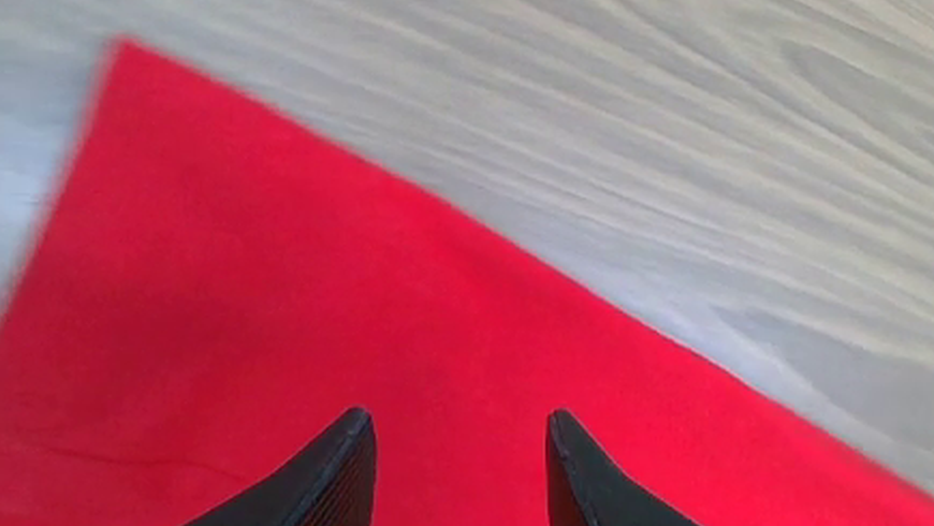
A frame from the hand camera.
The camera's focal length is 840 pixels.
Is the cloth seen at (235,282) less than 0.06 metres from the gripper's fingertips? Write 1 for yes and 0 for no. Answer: 0
